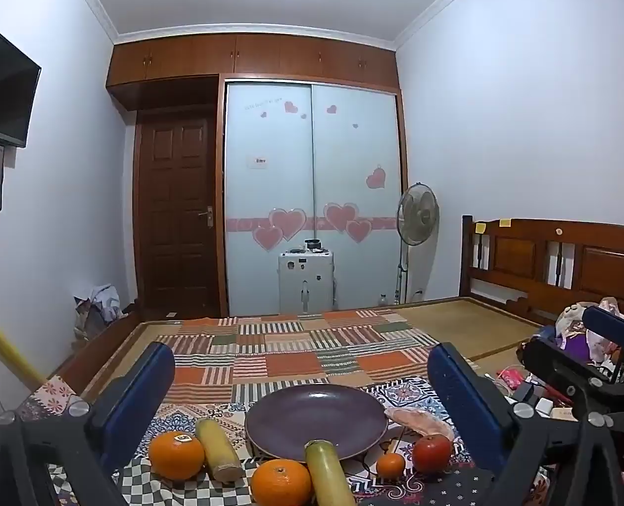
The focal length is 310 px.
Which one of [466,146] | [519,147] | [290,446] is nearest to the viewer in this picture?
[290,446]

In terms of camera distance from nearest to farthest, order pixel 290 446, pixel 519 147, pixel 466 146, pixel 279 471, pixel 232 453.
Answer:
pixel 279 471 < pixel 232 453 < pixel 290 446 < pixel 519 147 < pixel 466 146

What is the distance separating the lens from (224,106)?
2127 mm

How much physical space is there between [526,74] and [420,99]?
1.134 meters

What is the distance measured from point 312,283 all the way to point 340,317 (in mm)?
536

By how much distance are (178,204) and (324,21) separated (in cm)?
215.8

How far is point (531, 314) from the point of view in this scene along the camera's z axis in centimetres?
122.6

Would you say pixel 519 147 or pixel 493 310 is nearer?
pixel 519 147

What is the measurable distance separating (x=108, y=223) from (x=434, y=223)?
2.627m

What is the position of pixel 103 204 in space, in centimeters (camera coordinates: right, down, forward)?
(-173.1, -41.6, 208.3)

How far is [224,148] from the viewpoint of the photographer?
7.141 feet

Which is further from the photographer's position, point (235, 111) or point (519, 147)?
point (235, 111)

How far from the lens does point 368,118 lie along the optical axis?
7.864ft

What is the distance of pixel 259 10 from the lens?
184.4 centimetres

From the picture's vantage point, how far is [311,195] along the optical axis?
93.03 inches

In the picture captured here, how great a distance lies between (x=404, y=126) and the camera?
243.9 centimetres

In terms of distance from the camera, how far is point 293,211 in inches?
92.35

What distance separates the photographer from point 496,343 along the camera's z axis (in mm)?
1038

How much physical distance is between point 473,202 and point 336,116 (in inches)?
51.48

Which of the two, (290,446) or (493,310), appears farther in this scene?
(493,310)

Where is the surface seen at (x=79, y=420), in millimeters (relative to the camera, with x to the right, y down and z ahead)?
(-62, 45, 55)

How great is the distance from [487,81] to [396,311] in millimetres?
1492

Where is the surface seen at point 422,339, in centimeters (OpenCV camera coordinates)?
(45.7, 35.6, 116.3)
